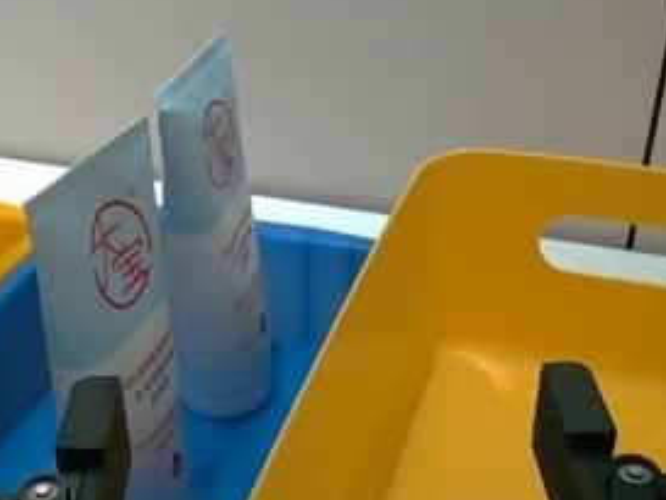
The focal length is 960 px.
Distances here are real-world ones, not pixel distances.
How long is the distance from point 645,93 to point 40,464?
407 mm

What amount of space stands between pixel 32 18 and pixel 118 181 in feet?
1.271

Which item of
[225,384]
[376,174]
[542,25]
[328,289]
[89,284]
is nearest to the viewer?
[89,284]

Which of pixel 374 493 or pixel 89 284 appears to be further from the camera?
pixel 374 493

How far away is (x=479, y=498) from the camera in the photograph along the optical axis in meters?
0.425

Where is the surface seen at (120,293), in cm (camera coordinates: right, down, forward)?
(-7.3, 1.5, 32.6)

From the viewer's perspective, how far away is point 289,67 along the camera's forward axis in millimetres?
634

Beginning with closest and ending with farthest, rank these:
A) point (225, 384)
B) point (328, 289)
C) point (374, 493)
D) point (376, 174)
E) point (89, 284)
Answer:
point (89, 284) → point (374, 493) → point (225, 384) → point (328, 289) → point (376, 174)

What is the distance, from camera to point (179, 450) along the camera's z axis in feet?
1.225

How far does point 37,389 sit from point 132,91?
272 mm

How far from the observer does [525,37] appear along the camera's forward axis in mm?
589

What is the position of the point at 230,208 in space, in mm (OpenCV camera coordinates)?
(-45, -18, 415)

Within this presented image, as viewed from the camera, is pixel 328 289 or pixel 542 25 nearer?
pixel 328 289

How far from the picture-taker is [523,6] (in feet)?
1.902

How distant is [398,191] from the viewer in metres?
0.659

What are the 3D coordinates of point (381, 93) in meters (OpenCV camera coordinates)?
(0.031, -0.101, 0.628)

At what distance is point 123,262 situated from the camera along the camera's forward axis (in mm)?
327

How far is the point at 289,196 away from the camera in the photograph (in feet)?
2.235

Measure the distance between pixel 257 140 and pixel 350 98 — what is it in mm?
74

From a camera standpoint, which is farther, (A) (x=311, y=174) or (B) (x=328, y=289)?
(A) (x=311, y=174)

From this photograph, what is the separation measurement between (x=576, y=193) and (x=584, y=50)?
0.159 metres

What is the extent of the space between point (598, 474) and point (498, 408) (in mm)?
320

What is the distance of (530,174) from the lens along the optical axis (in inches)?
18.18
